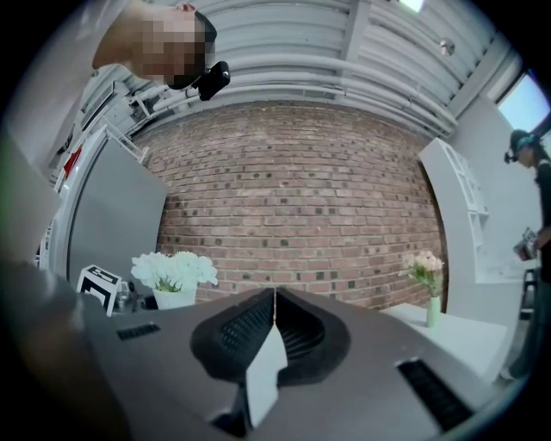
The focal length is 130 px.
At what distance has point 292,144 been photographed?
86.3cm

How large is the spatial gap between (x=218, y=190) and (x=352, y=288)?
3.178 feet

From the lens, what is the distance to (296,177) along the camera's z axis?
2.566ft

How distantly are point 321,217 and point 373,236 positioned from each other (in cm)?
34.2

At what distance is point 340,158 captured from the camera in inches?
32.51

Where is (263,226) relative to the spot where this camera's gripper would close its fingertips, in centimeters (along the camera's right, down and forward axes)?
(-6.9, -2.2, 59.8)

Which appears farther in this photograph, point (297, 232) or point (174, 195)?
point (174, 195)

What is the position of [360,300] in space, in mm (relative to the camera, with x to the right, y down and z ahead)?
(454, 434, 572)

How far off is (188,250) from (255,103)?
1447mm

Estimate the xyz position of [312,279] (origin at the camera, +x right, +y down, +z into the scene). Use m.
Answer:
(0.184, 0.302, 0.620)

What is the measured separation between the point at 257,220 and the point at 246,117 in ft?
3.224

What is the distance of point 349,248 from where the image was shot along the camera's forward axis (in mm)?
655

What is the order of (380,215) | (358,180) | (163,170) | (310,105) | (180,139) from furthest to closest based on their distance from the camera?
(310,105)
(180,139)
(163,170)
(358,180)
(380,215)

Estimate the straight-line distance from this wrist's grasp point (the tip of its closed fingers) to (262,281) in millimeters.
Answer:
584

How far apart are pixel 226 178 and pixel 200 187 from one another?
0.640 ft

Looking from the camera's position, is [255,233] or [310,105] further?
[310,105]

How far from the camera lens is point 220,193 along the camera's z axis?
0.767 m

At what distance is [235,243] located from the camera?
68.3 centimetres

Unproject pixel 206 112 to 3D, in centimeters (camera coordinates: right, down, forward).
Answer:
(-76.2, -116.7, 106.2)

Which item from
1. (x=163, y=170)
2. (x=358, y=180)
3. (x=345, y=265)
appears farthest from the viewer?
(x=163, y=170)

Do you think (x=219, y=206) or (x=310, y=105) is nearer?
(x=219, y=206)

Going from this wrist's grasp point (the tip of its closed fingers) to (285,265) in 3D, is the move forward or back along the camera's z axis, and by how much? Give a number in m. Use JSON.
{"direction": "forward", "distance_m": 0.538}

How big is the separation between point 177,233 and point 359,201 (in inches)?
45.63

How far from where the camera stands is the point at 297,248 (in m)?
0.667

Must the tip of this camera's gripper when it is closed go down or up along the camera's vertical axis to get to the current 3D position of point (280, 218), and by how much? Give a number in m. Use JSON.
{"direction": "up", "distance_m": 0.064}

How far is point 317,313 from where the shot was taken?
0.061 metres

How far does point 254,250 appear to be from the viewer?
2.199 ft
